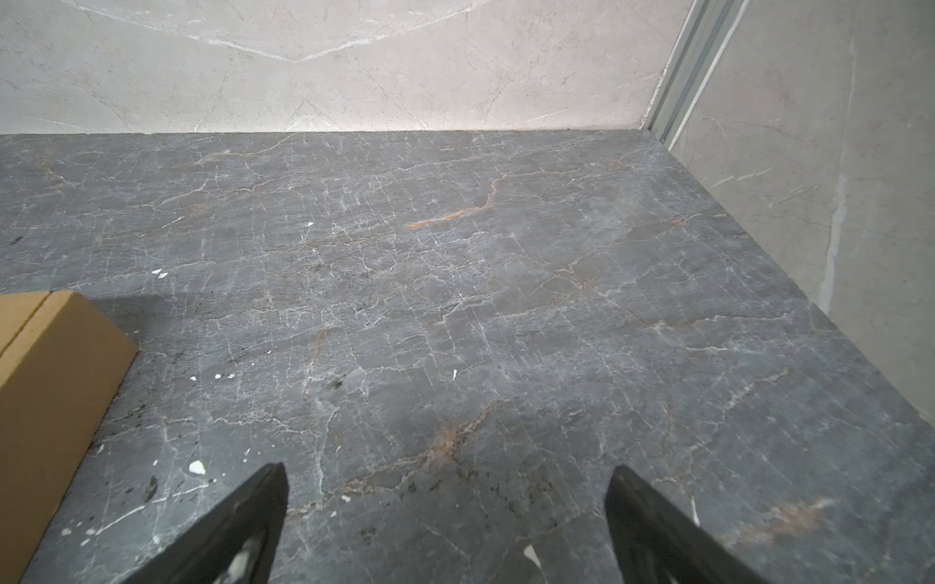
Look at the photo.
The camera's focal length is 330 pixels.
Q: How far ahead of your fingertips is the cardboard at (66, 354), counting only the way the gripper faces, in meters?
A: 0.067
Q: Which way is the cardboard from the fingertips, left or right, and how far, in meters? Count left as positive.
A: +0.180
